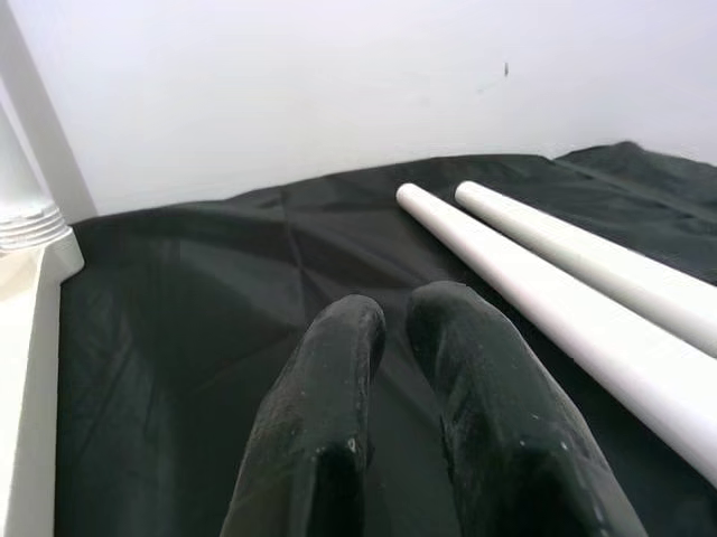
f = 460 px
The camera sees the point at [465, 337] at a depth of 7.2 centimetres.
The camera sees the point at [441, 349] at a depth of 7.6 centimetres.
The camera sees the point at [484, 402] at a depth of 6.2 centimetres.
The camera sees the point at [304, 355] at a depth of 7.0 centimetres.
